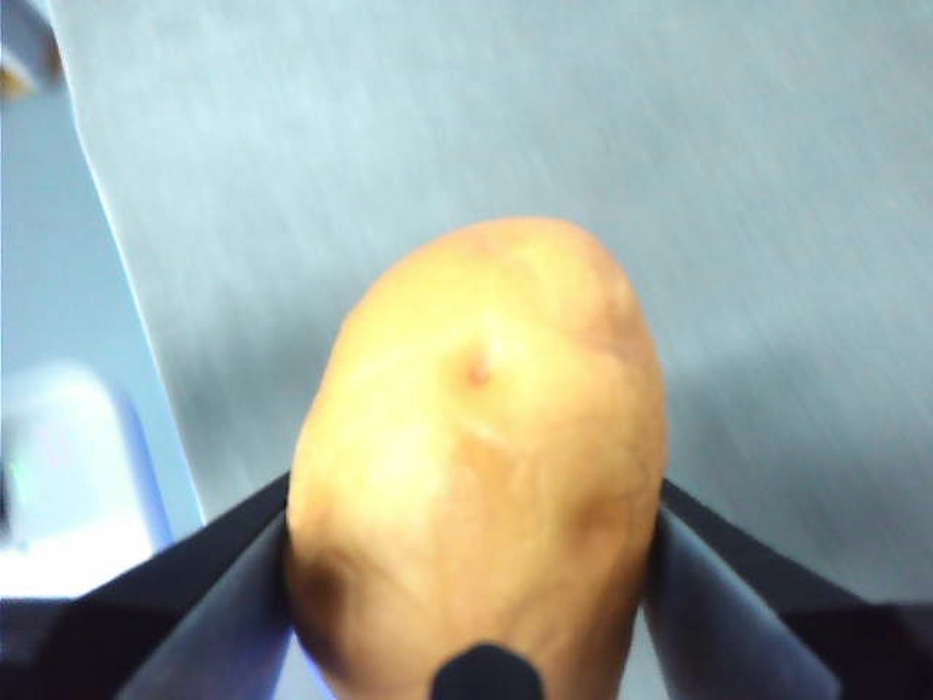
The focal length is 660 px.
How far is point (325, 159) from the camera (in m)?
0.342
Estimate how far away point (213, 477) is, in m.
0.305
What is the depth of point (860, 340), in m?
0.296
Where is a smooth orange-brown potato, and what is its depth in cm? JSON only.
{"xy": [481, 452], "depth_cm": 8.1}
